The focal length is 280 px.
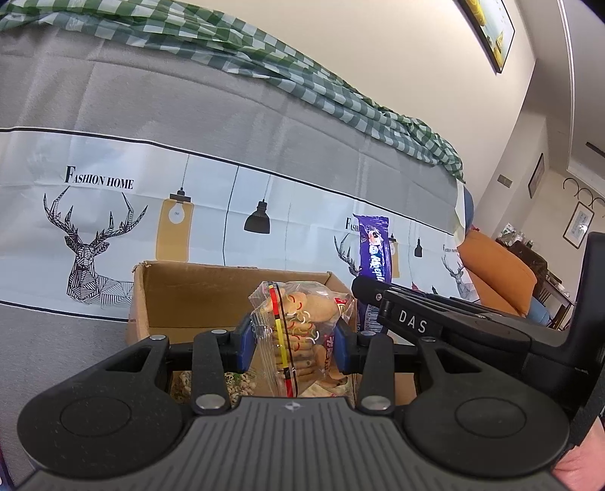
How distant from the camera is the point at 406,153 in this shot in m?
0.806

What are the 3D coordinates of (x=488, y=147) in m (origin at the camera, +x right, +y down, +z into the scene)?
(1.267, -0.688, 1.429)

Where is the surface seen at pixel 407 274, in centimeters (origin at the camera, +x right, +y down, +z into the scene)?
(36.4, 7.1, 86.1)

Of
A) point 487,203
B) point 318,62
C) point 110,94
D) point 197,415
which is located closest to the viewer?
point 197,415

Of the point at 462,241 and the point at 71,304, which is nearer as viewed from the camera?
the point at 71,304

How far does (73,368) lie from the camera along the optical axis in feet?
0.753

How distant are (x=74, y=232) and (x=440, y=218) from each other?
119.3 centimetres

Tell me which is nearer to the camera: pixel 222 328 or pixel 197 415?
pixel 197 415

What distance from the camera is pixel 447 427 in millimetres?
47

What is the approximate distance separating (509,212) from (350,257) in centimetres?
304.4

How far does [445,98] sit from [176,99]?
112.5 centimetres

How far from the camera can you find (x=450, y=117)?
3.493 feet

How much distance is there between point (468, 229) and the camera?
1.312 meters

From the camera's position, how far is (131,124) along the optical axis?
1.236 ft

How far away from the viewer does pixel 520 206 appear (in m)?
2.691

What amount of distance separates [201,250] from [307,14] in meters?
0.673

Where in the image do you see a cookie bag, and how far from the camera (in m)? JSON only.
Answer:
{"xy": [302, 332], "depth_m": 0.139}

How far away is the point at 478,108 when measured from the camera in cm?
115.0
